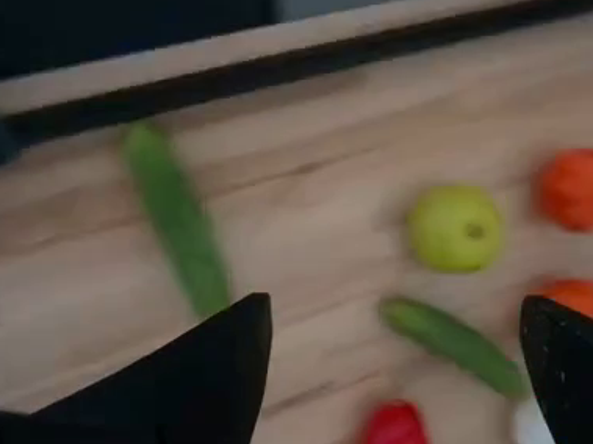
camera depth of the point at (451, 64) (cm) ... 40.2
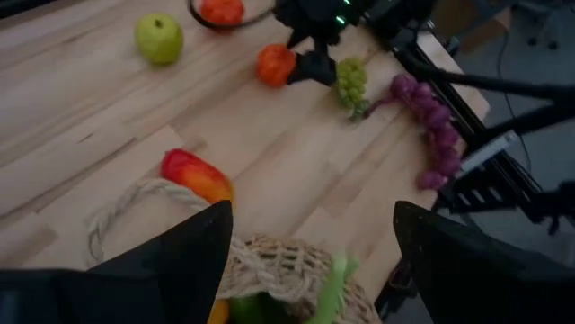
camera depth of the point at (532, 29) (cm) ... 288.3
